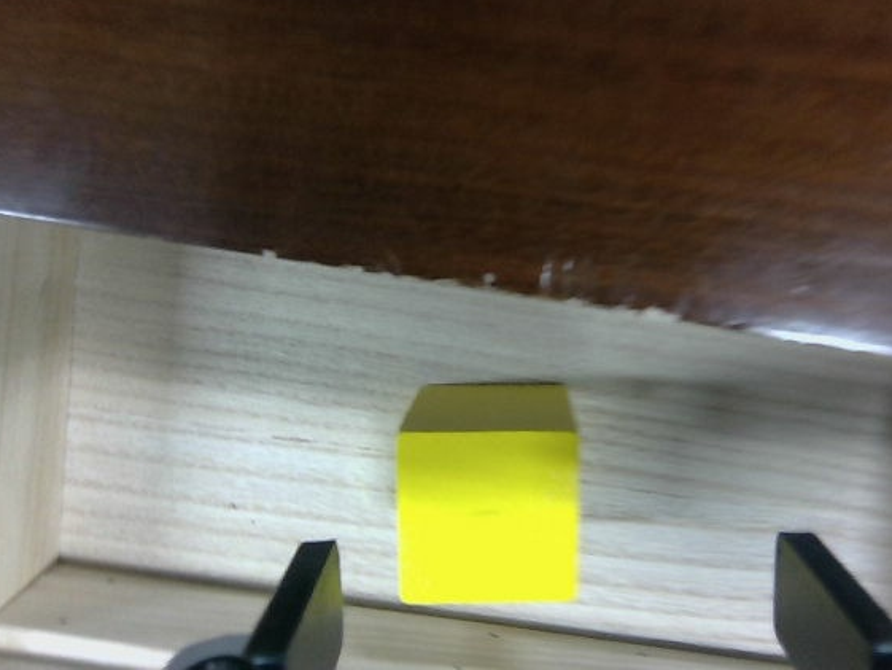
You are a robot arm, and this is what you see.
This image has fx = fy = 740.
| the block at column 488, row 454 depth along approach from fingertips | 1.6 inches. |
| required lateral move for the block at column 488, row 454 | Left. |
